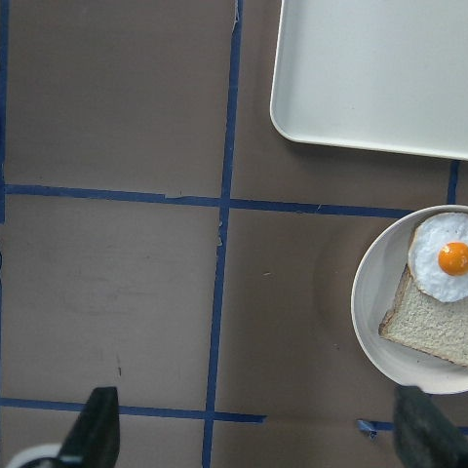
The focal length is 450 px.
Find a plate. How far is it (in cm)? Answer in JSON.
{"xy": [408, 366], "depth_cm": 48.5}
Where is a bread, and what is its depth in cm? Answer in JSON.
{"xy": [447, 331], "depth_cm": 47.2}
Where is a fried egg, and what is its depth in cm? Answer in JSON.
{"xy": [453, 249], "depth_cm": 45.1}
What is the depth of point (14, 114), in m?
0.473
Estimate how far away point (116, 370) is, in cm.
49.9
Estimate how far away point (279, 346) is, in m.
0.495
